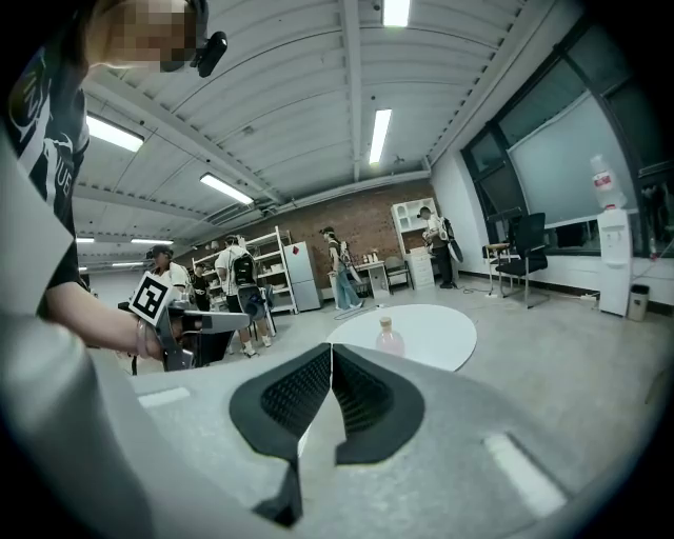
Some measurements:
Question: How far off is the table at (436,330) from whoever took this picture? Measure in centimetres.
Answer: 42.5 cm.

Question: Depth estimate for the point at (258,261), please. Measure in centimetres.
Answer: 376.3 cm.

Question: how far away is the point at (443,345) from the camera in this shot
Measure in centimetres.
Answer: 34.0 cm.

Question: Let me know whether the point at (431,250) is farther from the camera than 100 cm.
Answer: Yes.

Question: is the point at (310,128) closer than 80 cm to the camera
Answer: No.

